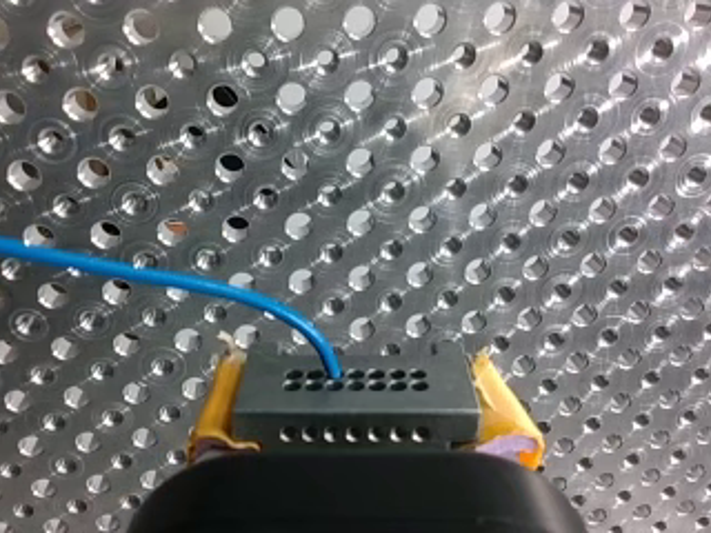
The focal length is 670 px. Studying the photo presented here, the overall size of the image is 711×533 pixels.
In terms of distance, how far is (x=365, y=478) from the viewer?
0.079 meters

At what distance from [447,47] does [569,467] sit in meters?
0.175

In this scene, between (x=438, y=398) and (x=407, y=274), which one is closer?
(x=438, y=398)

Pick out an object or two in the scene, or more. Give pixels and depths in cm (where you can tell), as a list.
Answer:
- dark grey connector (349, 385): 11.7 cm
- blue cable (94, 265)
- perforated table (594, 167): 21.9 cm

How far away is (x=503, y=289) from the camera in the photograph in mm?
236

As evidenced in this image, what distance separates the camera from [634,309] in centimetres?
24.4

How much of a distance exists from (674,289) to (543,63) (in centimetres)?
9.8

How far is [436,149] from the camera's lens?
0.210 m

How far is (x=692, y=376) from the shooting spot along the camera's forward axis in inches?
10.23

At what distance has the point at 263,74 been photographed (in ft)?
0.639

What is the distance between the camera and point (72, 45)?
186mm

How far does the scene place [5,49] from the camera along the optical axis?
0.605 feet

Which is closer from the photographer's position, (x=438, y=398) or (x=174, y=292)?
(x=438, y=398)

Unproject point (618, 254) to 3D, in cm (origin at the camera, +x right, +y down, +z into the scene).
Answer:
(9.1, -0.4, 23.3)

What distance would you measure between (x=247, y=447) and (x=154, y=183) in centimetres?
11.7

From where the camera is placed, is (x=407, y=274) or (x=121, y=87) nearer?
(x=121, y=87)

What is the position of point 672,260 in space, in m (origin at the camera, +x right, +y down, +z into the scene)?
(0.111, -0.002, 0.237)

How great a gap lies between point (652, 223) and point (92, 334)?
0.193 metres
